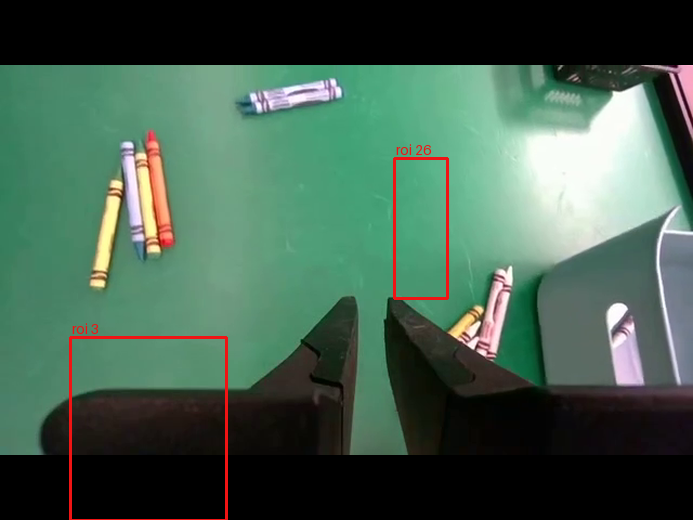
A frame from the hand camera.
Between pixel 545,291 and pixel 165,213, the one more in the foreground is pixel 165,213.
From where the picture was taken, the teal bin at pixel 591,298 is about 24.8 centimeters away.
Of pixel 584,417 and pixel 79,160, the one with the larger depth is pixel 79,160.
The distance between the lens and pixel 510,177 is 34.1 centimeters.
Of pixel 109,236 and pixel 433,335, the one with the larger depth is pixel 109,236.
